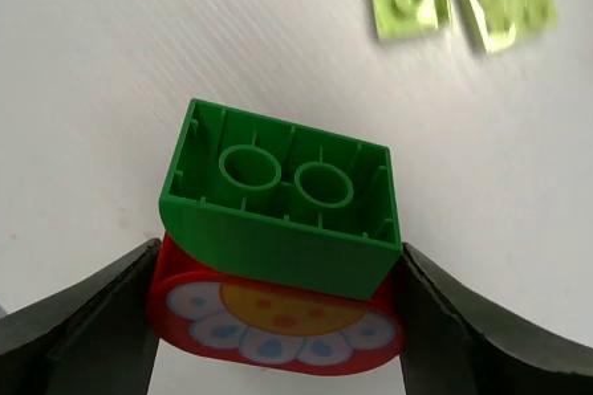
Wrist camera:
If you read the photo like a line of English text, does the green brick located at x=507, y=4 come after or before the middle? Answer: after
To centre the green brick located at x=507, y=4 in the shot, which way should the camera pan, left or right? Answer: right
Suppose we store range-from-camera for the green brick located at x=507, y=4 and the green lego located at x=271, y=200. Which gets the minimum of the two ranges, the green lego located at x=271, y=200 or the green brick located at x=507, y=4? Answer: the green lego
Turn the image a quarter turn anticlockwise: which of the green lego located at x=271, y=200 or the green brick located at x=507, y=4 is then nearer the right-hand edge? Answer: the green lego
